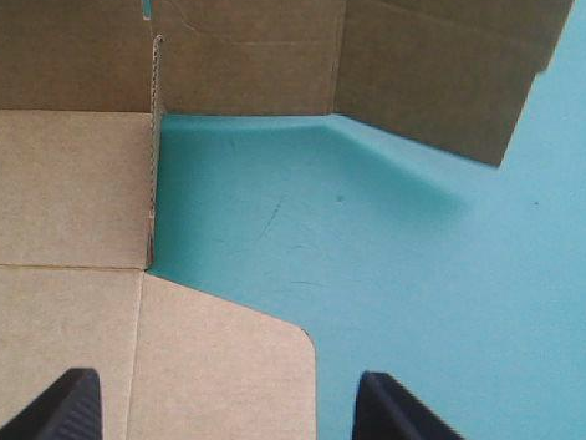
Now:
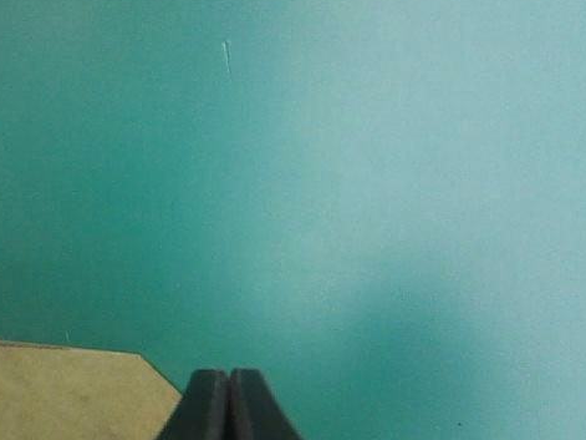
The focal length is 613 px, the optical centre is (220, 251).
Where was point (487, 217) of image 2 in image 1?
[554, 79]
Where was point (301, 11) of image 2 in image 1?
out of view
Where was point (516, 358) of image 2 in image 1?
[578, 162]
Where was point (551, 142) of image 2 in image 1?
out of view
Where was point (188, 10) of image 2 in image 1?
out of view
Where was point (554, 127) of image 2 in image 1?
out of view
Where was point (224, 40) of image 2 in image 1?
out of view
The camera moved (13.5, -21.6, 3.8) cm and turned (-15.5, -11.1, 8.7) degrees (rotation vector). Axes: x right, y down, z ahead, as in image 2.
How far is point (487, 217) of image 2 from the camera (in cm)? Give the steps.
Same point in image 1: (554, 79)
Lens distortion: small
Corrected for the turn = (554, 79) rotated by (15.5, 11.1, -8.7) degrees = (743, -243)
Parallax in y = -243 − 217 = -460 px
Pixels from centre = -243 − 251 = -494 px
Depth = (focal length × move down − pixels from centre × move ahead) / parallax = (613 × (-21.6) − (-494) × 3.8) / (-460) = (-13240.8 − (-1877.2)) / (-460) = -11363.6 / (-460) = 24.7 cm
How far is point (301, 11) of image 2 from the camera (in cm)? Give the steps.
Same point in image 1: out of view, so can't triangulate
Estimated depth ≈ 27.7 cm
